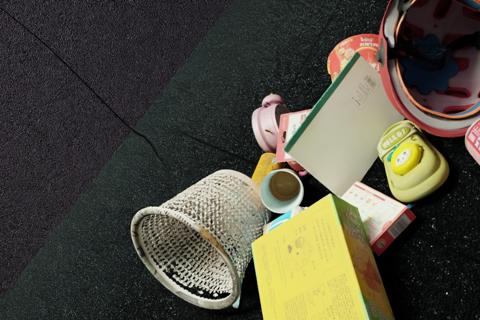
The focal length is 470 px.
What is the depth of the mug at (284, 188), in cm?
88.1
